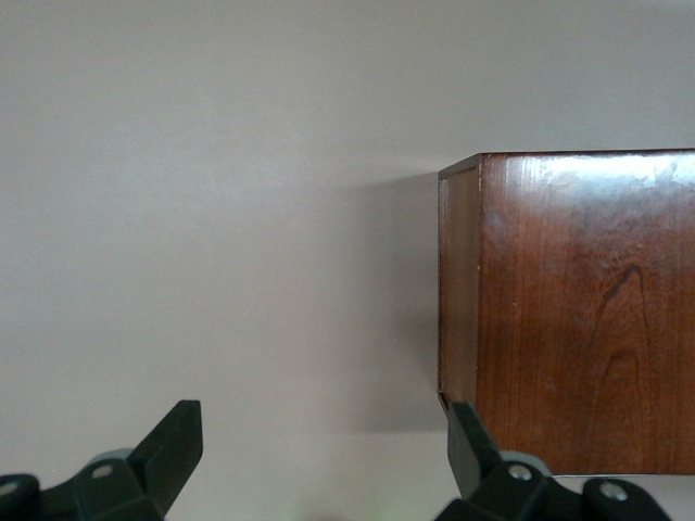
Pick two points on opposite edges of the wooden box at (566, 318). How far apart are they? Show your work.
True size ≈ 33.6 cm
Endpoints: (566, 153), (566, 472)
Size in pixels = 472 - 153 = 319 px
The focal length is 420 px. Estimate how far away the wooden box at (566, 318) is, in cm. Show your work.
Distance = focal length × true size / size in pixels = 420 × 33.6 / 319 = 44.2 cm
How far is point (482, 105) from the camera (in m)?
0.61
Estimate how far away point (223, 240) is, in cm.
63.7
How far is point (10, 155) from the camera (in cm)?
62.5
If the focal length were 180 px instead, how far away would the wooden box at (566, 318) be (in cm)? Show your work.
Distance = focal length × true size / size in pixels = 180 × 33.6 / 319 = 19.0 cm
